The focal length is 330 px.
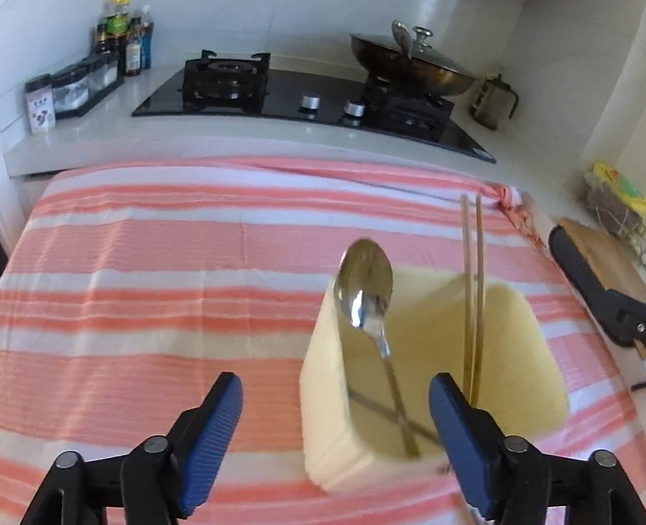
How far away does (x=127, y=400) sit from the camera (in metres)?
0.22

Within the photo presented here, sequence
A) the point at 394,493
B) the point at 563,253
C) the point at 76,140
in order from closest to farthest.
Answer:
the point at 394,493
the point at 76,140
the point at 563,253

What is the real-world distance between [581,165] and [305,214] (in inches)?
30.17

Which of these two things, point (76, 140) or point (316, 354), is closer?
point (316, 354)

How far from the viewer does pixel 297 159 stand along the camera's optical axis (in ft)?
1.58

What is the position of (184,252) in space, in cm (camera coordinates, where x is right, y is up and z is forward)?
(-15.5, 1.3, 34.8)

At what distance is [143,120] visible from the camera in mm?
473

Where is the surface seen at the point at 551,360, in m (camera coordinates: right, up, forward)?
(0.162, -0.066, 0.186)

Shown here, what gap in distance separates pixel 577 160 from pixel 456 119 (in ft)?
1.25

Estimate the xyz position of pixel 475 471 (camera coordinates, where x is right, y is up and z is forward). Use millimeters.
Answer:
(39, -52, 65)

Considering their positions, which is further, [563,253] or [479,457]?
[563,253]

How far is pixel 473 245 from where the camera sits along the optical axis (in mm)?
477

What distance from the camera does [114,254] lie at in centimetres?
32.4

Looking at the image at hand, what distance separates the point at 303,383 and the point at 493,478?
0.682ft

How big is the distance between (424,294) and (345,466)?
13.0 cm

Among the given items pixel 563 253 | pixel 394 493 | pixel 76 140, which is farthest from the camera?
pixel 563 253

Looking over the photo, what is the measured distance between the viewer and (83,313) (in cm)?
26.6

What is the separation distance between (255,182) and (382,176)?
198 millimetres

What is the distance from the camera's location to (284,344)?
29.4 centimetres

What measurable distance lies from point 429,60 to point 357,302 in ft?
1.99

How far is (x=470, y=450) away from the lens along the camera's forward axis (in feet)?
0.23

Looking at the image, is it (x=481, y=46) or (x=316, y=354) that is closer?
(x=316, y=354)

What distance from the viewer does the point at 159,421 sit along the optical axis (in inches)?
8.50
